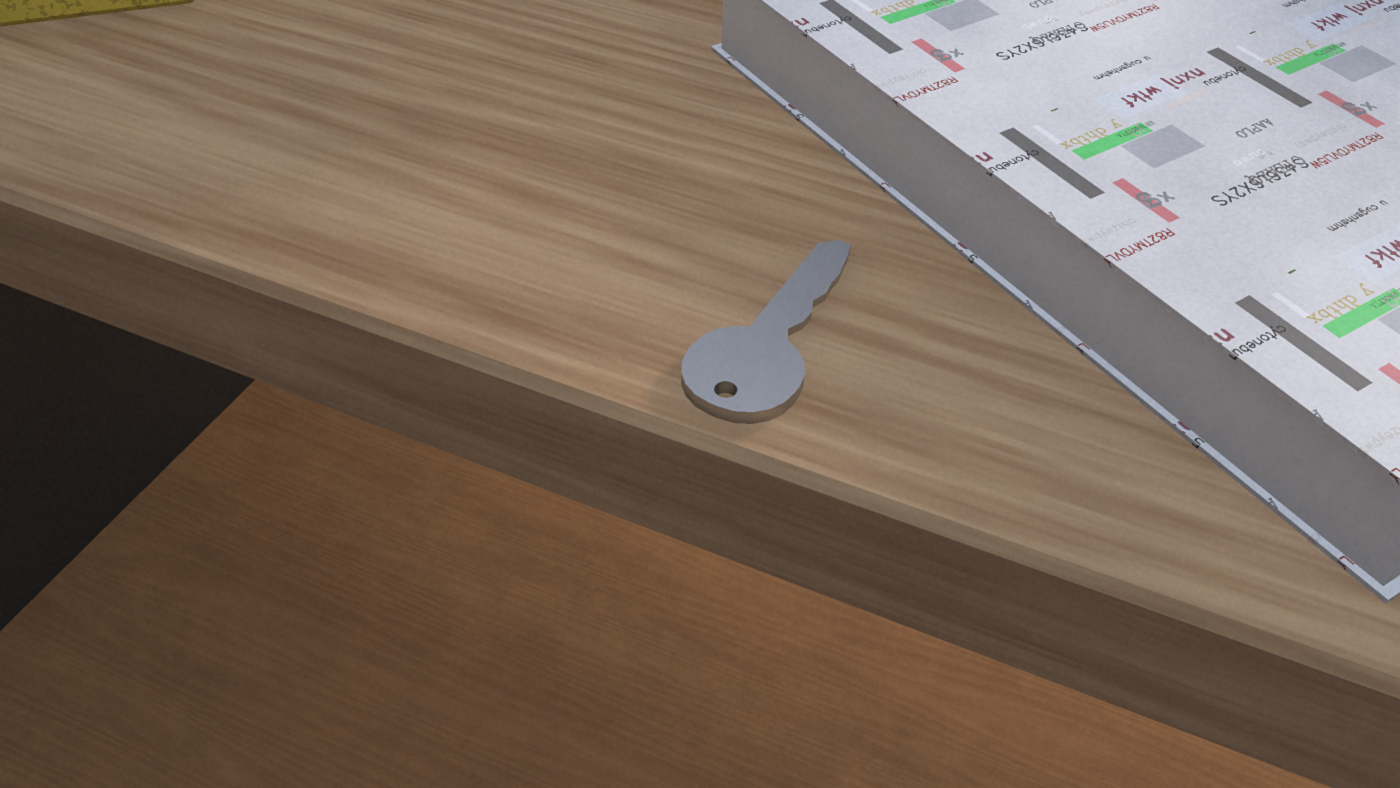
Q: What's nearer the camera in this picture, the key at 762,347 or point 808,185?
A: the key at 762,347
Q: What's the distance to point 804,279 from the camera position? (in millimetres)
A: 245 millimeters
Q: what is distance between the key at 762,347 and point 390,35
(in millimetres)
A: 136 millimeters
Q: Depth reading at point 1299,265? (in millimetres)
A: 221 millimeters
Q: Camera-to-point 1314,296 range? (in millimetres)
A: 216 millimeters
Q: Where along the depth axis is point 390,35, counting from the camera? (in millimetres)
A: 308 millimeters
